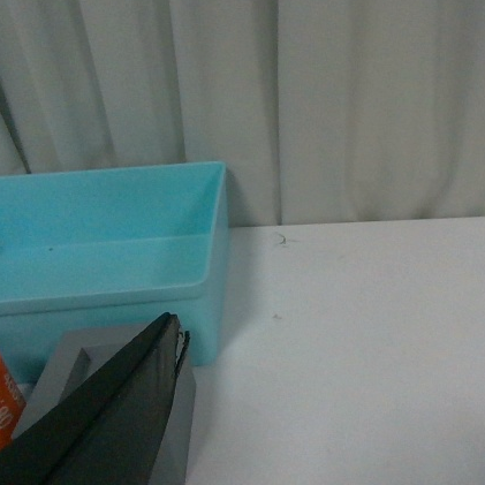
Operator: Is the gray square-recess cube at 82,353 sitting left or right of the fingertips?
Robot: left
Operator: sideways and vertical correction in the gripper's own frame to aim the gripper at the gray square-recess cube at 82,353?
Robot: left: 17.5 centimeters / down: 18.6 centimeters
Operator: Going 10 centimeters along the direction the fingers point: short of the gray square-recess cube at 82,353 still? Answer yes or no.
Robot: yes
